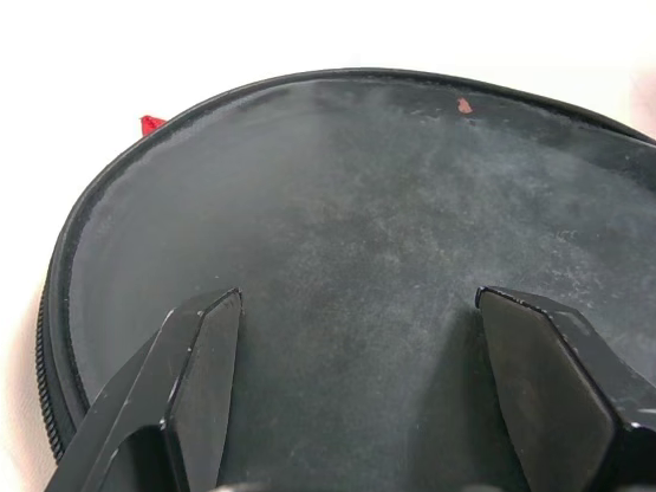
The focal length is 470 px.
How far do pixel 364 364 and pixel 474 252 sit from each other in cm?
4.7

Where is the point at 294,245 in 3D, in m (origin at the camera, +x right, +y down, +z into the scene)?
(-0.009, 0.000, 0.125)

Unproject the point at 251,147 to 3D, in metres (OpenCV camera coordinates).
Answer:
(-0.025, -0.032, 0.152)

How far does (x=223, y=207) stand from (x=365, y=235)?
1.63 inches

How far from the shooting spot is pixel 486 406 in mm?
95

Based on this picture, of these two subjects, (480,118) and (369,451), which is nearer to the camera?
(369,451)

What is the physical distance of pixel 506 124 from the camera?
16.6 centimetres

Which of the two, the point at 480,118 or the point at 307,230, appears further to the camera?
the point at 480,118

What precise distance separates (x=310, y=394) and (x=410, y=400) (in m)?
0.021

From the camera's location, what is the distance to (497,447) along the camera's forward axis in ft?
0.293

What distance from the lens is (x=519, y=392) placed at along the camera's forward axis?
0.274 ft

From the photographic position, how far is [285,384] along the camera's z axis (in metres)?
0.098

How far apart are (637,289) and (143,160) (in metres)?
0.142

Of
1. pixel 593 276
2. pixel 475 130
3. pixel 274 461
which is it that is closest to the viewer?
pixel 274 461

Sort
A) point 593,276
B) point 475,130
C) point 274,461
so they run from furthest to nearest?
point 475,130 → point 593,276 → point 274,461

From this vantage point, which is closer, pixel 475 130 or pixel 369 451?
pixel 369 451

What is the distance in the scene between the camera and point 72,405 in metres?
0.087

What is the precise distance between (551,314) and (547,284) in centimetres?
4.6

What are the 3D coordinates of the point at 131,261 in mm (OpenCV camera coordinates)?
(-50, 4, 117)

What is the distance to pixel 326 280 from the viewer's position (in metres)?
0.117

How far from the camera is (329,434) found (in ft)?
0.298

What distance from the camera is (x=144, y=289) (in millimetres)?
112

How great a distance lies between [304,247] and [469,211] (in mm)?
51
